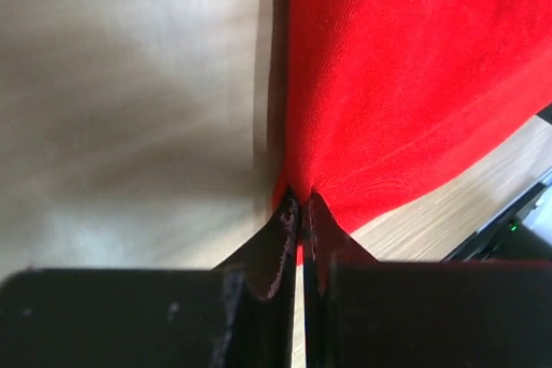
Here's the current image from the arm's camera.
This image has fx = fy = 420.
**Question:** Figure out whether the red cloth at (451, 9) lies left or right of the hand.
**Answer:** Right.

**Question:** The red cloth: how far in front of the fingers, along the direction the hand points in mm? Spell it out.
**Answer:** Forty-five millimetres.

